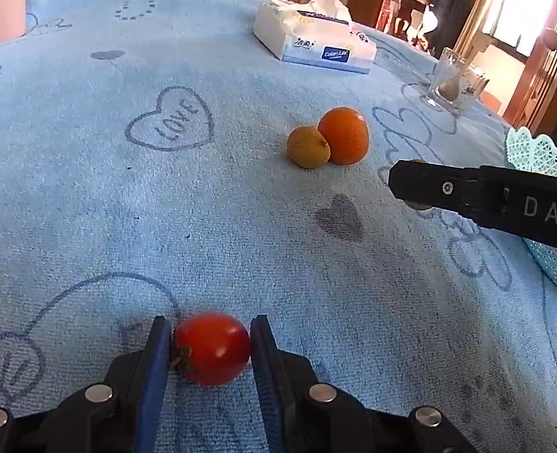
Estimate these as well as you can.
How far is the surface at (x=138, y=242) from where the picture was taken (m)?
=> 0.150 m
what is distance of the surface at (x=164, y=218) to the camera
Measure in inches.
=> 6.5 in
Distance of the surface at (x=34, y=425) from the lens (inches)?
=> 2.3 in
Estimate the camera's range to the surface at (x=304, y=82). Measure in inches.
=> 12.5 in
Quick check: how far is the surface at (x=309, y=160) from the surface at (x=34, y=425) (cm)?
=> 19.9 cm
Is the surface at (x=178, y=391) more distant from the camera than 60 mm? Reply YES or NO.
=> YES
